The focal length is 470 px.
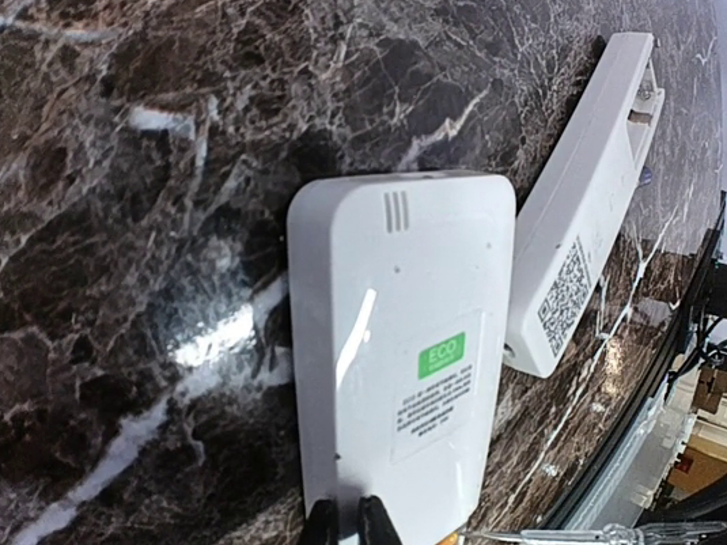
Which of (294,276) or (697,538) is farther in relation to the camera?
(697,538)

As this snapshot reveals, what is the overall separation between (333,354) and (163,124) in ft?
0.16

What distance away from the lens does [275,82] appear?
0.08 meters

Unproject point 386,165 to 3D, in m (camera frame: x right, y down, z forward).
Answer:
(0.005, -0.023, 0.100)

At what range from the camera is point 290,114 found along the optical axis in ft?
0.27

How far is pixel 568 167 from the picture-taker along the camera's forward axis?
131 millimetres

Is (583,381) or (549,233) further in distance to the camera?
(583,381)

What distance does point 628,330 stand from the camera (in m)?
0.26

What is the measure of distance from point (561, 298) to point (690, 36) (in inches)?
13.80

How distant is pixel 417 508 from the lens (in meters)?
0.11

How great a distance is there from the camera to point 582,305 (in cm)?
13.6

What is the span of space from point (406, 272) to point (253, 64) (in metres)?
0.05

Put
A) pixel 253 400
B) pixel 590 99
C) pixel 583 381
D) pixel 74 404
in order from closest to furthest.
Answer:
pixel 74 404
pixel 253 400
pixel 590 99
pixel 583 381

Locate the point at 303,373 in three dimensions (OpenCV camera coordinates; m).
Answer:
(-0.011, 0.019, 0.086)

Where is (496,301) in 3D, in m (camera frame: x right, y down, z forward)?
(0.031, 0.007, 0.106)

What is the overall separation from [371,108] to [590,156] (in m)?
0.08

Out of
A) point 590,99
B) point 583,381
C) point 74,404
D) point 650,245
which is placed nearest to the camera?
point 74,404

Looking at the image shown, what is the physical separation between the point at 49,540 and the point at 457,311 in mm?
95

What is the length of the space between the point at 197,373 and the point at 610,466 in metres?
0.36

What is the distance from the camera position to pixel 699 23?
32.3cm

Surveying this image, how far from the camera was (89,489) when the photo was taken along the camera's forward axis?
6.9 cm

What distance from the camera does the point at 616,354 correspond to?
0.25 meters
